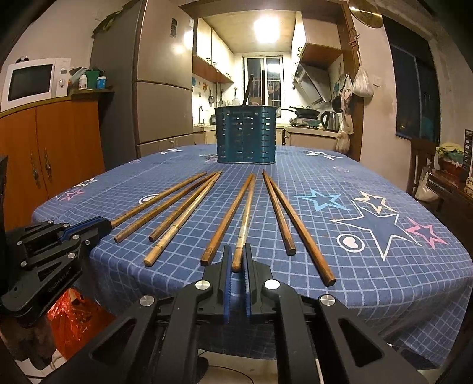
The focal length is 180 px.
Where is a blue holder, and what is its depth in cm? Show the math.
Location: (246, 134)
Edges: (216, 134), (275, 134)
Span in pixels = 275 - 216 = 59 px
Physical span ≈ 14.1 cm
Depth = focal length × physical span / span in pixels = 180 × 14.1 / 59 = 43.0 cm
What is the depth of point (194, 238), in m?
0.16
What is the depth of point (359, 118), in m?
1.06
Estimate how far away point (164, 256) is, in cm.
13.3
